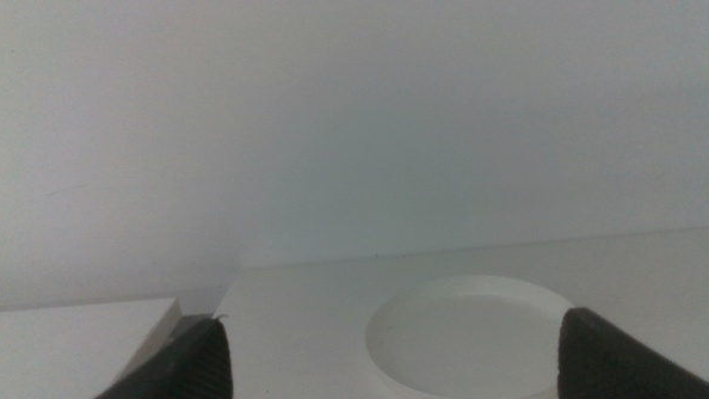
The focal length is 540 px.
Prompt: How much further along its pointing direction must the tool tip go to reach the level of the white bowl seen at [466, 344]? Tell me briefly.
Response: Looks like 0.302 meters.

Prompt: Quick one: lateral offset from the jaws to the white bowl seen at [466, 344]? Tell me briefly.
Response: 0.075 meters right, approximately.

